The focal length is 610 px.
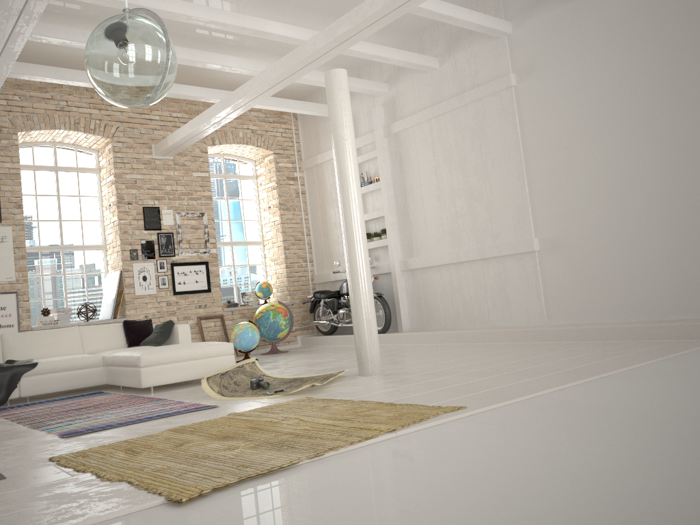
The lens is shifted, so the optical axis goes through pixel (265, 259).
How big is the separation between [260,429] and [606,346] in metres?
4.39

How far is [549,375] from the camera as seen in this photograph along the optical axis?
4.81 metres

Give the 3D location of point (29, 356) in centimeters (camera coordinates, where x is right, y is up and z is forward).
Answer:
(-286, -118, 739)

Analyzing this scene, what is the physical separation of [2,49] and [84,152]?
14.2 ft

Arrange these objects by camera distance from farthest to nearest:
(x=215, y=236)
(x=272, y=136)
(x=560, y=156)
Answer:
(x=272, y=136) > (x=215, y=236) > (x=560, y=156)

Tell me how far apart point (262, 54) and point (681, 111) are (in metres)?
5.74

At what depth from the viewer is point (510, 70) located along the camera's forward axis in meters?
8.24

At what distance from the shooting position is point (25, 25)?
5.47 meters

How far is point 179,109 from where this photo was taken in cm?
1060

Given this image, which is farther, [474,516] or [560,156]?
[560,156]

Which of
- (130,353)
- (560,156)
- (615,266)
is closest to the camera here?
(130,353)

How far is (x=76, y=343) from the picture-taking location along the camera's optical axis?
775 centimetres

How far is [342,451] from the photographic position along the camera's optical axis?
3.12 metres

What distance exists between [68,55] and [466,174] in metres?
6.10

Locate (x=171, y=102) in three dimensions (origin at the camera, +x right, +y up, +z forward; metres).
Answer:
(-1.63, 2.70, 10.51)

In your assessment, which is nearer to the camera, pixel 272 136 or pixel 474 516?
pixel 474 516

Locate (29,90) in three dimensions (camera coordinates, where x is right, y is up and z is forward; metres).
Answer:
(-3.56, 2.55, 9.19)

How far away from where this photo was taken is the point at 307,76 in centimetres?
911

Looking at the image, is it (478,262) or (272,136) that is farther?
(272,136)

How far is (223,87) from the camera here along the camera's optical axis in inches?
429

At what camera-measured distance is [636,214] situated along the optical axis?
7.02m

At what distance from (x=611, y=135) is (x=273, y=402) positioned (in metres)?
5.34

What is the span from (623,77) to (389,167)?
3.73m
